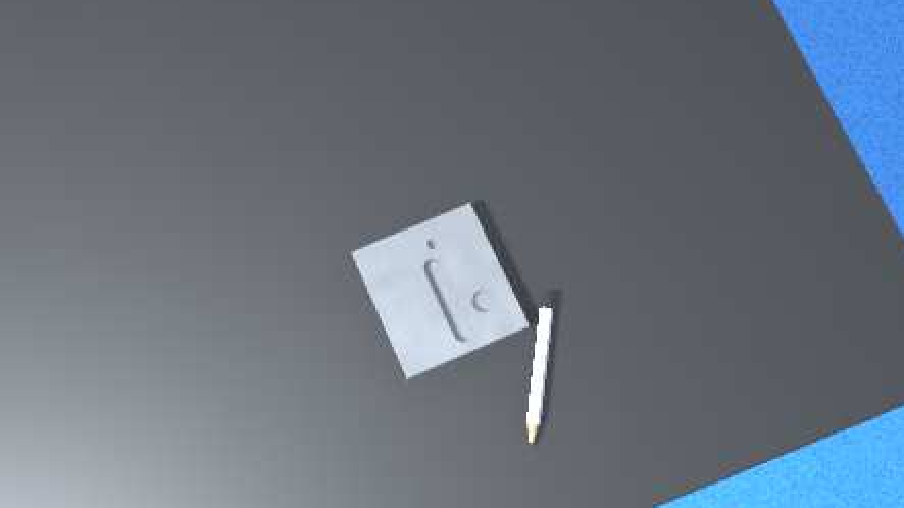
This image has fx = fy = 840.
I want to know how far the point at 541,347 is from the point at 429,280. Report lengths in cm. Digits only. 11
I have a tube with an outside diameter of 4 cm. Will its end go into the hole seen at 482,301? No.
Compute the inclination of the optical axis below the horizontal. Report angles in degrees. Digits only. 72
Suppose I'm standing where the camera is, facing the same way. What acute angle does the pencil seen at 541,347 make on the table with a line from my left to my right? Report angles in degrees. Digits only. 82
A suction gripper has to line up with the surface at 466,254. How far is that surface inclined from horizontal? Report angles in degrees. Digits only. 0
